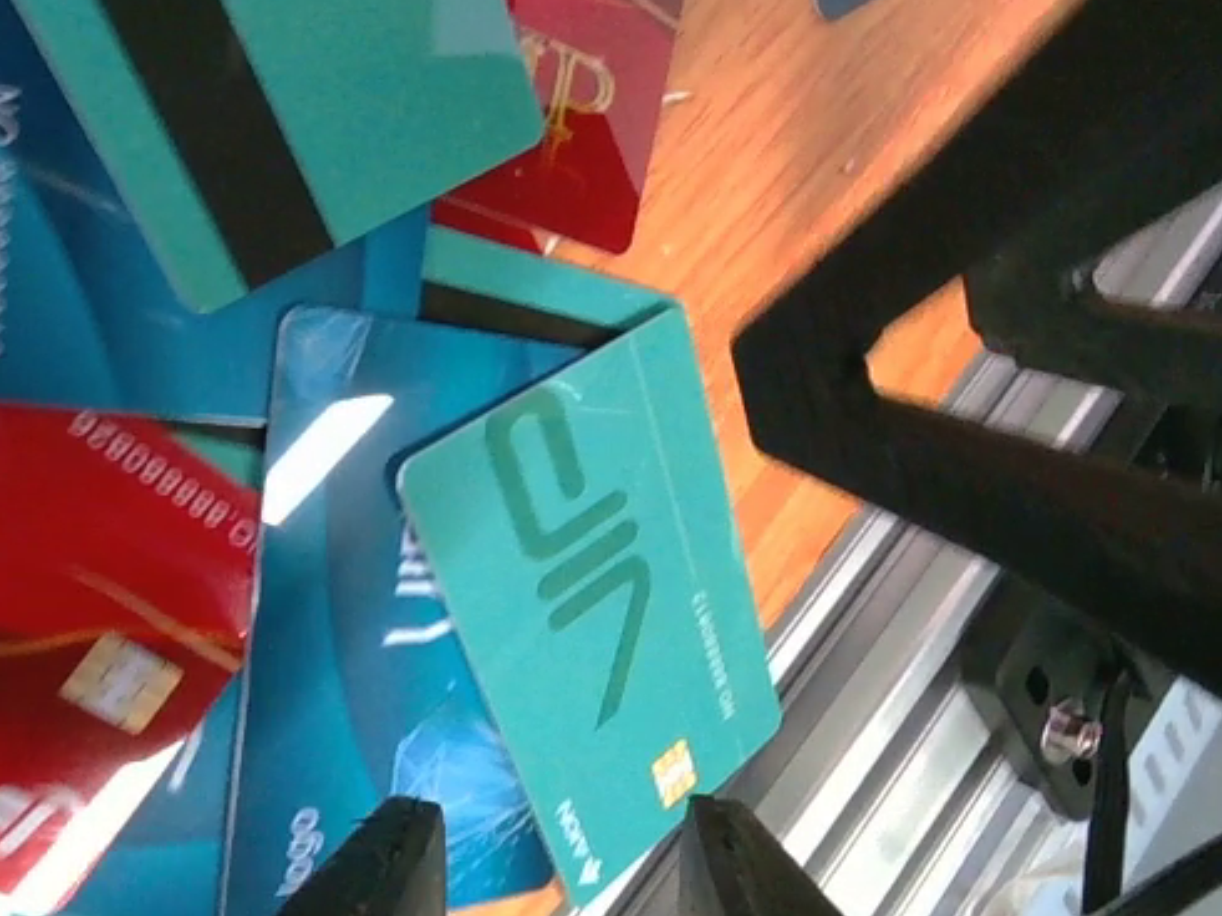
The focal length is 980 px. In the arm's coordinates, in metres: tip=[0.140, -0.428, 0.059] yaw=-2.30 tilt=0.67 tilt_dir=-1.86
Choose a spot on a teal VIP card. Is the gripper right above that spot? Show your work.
Teal VIP card: at (279, 78)
Where the gripper would land: (368, 700)
Error right in the picture ≈ -0.010 m
Error up in the picture ≈ 0.078 m
Picture right, in the arm's axes = (cos(yaw), sin(yaw)) = (cos(-2.30), sin(-2.30)) = (-0.666, -0.746)
Picture up, in the arm's axes = (-sin(yaw), cos(yaw)) = (0.746, -0.666)
Move = error right × picture right + error up × picture up = -0.010 × (-0.666, -0.746) + 0.078 × (0.746, -0.666) = (0.065, -0.044) m
Goal = tip + move = (0.140, -0.428) + (0.065, -0.044) = (0.205, -0.472) m
Distance to move = √(0.065² + (-0.044)²) = 0.078 m
Lined up (within 0.02 m)? 0.078 ≥ 0.02, so no
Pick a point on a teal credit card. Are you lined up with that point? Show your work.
Teal credit card: at (573, 523)
Where the gripper would land: (368, 700)
Error right in the picture ≈ 0.034 m
Error up in the picture ≈ 0.021 m
Picture right, in the arm's axes = (cos(yaw), sin(yaw)) = (cos(-2.30), sin(-2.30)) = (-0.666, -0.746)
Picture up, in the arm's axes = (-sin(yaw), cos(yaw)) = (0.746, -0.666)
Move = error right × picture right + error up × picture up = 0.034 × (-0.666, -0.746) + 0.021 × (0.746, -0.666) = (-0.007, -0.039) m
Goal = tip + move = (0.140, -0.428) + (-0.007, -0.039) = (0.133, -0.467) m
Distance to move = √((-0.007)² + (-0.039)²) = 0.040 m
Lined up (within 0.02 m)? 0.040 ≥ 0.02, so no
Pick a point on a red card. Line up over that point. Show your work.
Red card: at (8, 588)
Where the gripper would land: (368, 700)
Error right in the picture ≈ -0.041 m
Error up in the picture ≈ 0.022 m
Picture right, in the arm's axes = (cos(yaw), sin(yaw)) = (cos(-2.30), sin(-2.30)) = (-0.666, -0.746)
Picture up, in the arm's axes = (-sin(yaw), cos(yaw)) = (0.746, -0.666)
Move = error right × picture right + error up × picture up = -0.041 × (-0.666, -0.746) + 0.022 × (0.746, -0.666) = (0.044, 0.016) m
Goal = tip + move = (0.140, -0.428) + (0.044, 0.016) = (0.184, -0.412) m
Distance to move = √(0.044² + 0.016²) = 0.047 m
Already lined up (within 0.02 m)? 0.047 ≥ 0.02, so no
